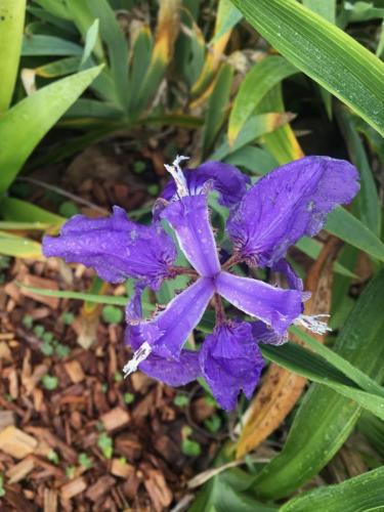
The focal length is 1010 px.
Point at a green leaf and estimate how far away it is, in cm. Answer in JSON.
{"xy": [79, 296], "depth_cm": 39.4}
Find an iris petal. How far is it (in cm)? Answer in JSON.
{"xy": [115, 248], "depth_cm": 34.8}
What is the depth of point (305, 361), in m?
0.376
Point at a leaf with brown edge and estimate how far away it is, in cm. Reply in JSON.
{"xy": [279, 377], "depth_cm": 45.7}
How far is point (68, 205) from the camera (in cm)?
53.1
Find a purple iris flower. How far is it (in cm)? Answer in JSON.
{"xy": [212, 273], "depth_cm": 36.1}
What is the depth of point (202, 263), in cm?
35.8
